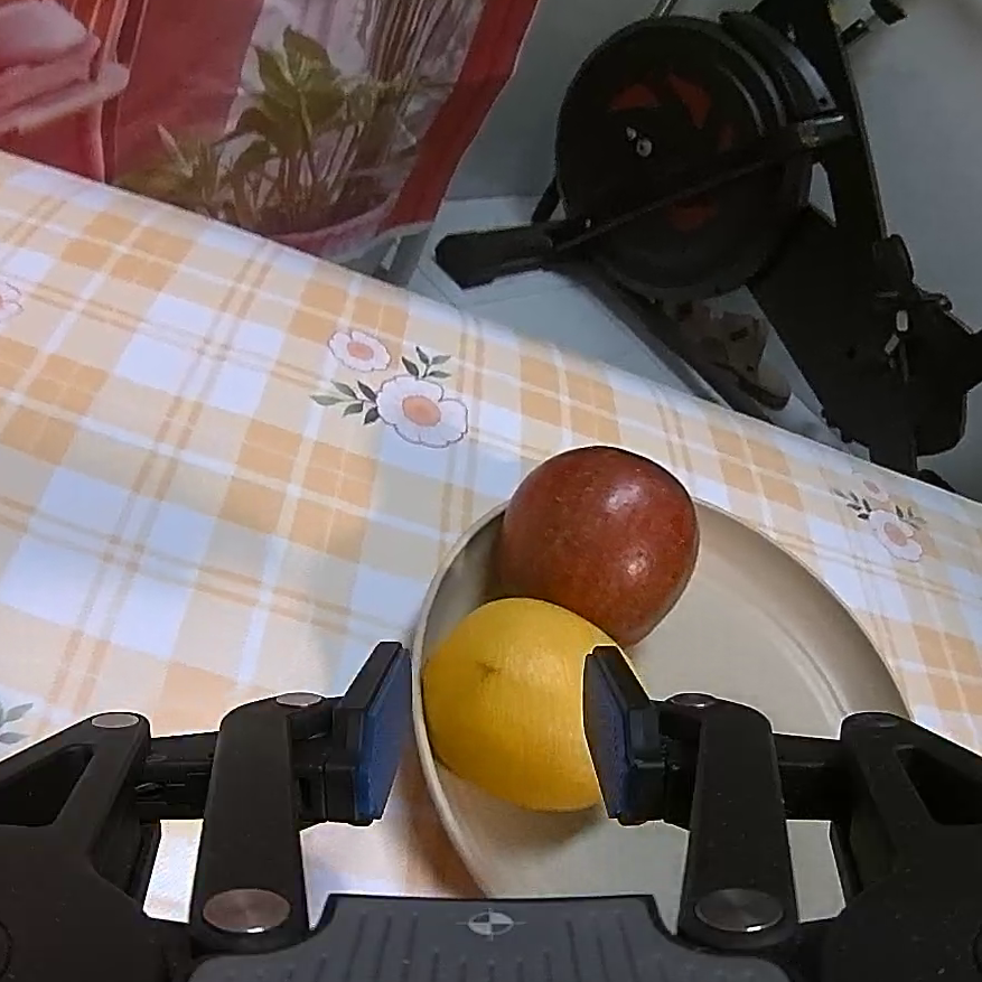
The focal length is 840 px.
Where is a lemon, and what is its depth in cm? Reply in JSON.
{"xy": [506, 680], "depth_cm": 20.0}
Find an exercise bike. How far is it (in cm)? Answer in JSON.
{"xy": [692, 139], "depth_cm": 119.8}
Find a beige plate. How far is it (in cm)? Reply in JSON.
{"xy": [755, 629], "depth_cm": 31.1}
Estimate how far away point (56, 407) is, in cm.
26.0
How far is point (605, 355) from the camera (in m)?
1.350
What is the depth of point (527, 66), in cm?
134.7
